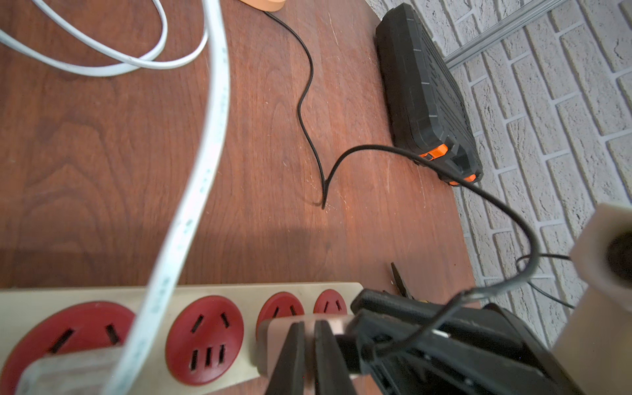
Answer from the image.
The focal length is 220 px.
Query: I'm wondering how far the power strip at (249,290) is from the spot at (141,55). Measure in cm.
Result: approx. 14.6 centimetres
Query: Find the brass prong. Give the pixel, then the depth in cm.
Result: brass prong not visible
